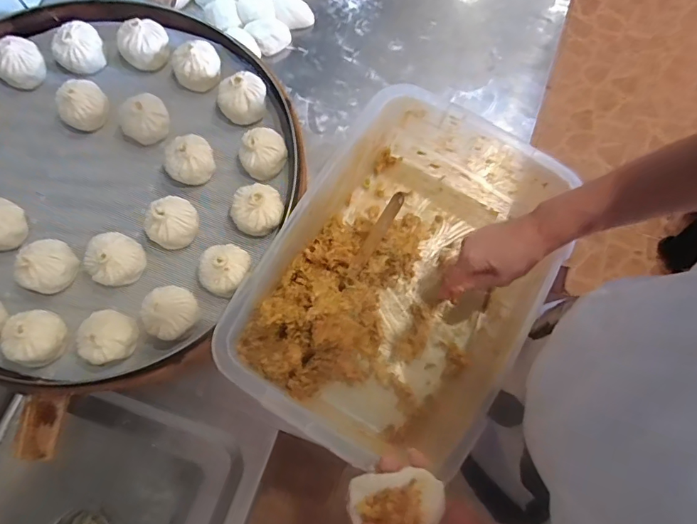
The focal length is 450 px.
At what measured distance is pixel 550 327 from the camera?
52.8 cm

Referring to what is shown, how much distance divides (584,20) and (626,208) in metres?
1.683

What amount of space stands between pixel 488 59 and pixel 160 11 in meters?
0.495

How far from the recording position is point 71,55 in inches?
22.42

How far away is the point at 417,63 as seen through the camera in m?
0.719

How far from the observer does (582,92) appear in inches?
63.68

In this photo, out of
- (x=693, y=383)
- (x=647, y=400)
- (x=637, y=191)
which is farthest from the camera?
(x=637, y=191)

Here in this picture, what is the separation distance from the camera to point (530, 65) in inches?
27.94

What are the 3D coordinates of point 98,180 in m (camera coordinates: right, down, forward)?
(-0.319, -0.104, 0.572)

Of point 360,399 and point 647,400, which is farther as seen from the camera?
point 360,399

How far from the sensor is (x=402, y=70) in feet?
2.352

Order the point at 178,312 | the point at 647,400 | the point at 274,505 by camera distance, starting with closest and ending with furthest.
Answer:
1. the point at 647,400
2. the point at 178,312
3. the point at 274,505

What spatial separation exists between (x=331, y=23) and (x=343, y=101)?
0.485ft

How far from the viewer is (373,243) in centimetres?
55.8

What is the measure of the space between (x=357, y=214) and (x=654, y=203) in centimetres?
35.6

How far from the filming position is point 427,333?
58.6 cm

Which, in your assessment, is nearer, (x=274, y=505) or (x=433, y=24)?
(x=433, y=24)

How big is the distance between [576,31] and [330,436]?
186.2 centimetres

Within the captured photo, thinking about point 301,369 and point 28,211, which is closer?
point 301,369

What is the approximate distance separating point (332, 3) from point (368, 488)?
71.3cm

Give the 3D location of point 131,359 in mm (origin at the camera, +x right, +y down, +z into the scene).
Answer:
(-256, 115, 528)

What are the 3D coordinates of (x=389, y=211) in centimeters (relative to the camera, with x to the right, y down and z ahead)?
(4.8, -5.9, 53.0)

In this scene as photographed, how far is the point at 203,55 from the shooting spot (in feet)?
1.865
